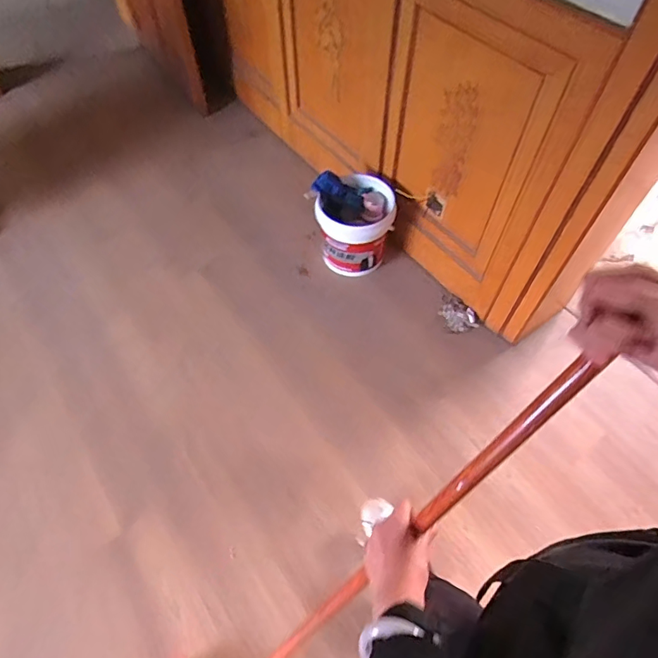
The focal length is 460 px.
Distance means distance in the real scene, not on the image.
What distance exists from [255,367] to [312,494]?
449mm

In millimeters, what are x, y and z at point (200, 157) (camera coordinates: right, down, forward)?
(-557, -744, 2012)

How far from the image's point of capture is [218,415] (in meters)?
1.399

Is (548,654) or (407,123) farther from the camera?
(407,123)

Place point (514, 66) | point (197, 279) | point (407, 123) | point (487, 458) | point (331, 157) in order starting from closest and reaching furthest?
point (487, 458)
point (514, 66)
point (407, 123)
point (197, 279)
point (331, 157)

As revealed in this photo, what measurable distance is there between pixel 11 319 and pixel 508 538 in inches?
72.27

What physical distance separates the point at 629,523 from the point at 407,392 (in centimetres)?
68.4

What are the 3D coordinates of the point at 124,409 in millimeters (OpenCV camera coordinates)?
(-621, 246, 1409)

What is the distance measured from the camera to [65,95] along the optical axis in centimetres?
209.1

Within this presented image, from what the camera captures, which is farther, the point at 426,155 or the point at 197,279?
the point at 197,279

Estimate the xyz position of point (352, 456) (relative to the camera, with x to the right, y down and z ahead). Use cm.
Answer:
(6.8, 37.8, 137.2)

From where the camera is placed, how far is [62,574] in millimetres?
1182

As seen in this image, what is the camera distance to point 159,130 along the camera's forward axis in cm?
207.3

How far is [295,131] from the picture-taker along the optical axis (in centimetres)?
204.7

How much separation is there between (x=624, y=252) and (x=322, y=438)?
1399 millimetres

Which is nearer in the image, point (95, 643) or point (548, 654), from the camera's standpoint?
point (548, 654)

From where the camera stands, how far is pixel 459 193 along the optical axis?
57.15 inches

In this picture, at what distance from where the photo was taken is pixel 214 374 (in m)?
1.487

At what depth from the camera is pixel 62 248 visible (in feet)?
6.115

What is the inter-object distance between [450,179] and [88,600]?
60.47 inches

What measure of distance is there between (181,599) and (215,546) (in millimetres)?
138

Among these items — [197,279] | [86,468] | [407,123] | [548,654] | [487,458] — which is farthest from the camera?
[197,279]

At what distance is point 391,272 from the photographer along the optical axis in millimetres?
1708
